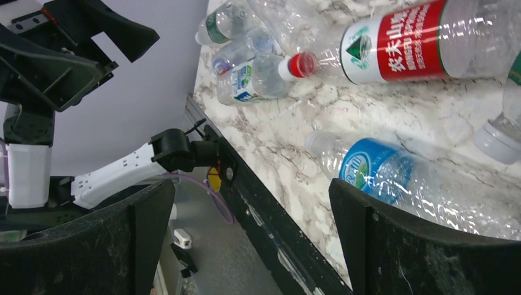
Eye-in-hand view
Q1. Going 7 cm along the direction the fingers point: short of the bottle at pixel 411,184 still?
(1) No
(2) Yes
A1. 1

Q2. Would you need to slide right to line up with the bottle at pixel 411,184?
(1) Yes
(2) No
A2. 1

